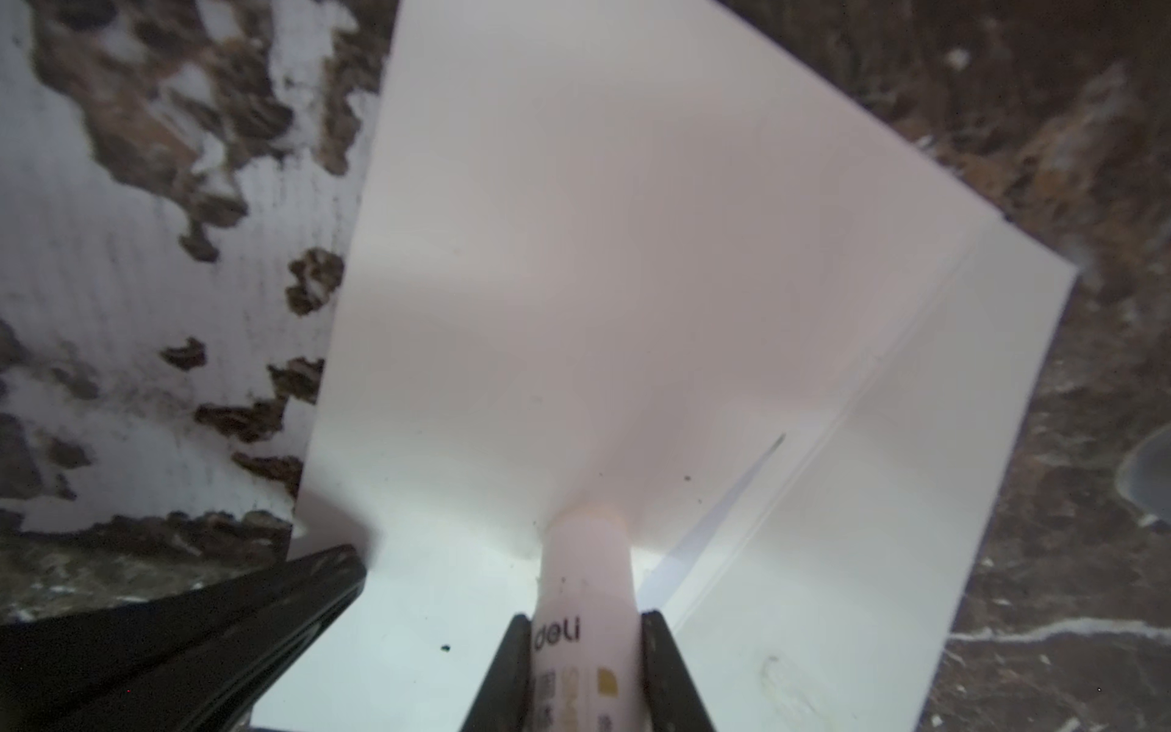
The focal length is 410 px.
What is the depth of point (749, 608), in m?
0.12
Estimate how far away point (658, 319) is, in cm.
8.4
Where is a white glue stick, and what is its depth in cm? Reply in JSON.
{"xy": [587, 623], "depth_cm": 8.0}
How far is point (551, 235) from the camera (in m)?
0.08
